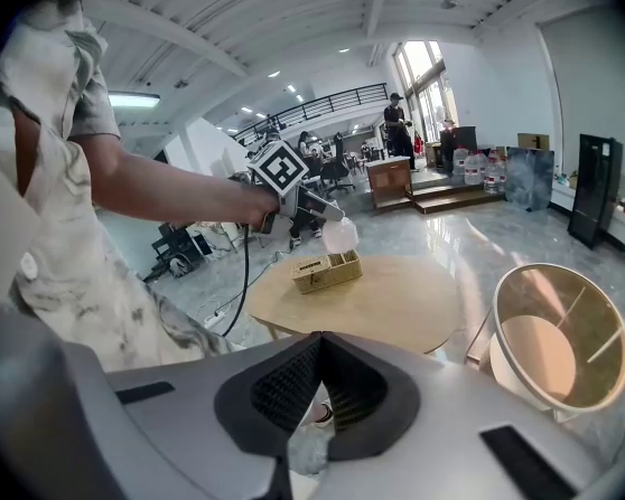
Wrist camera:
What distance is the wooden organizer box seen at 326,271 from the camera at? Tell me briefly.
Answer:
Its depth is about 0.75 metres.
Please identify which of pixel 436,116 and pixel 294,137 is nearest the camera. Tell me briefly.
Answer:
Pretty sure it's pixel 436,116.
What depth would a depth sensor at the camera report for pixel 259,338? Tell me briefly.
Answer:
Its depth is about 1.26 metres.
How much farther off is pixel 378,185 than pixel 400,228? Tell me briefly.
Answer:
0.35 metres more distance.
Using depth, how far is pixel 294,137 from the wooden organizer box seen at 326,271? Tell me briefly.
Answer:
I get 7.67 metres.
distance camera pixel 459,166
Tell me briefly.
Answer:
Looks like 2.23 metres.
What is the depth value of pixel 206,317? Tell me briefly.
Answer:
Pixel 206,317 sits about 1.71 metres away.
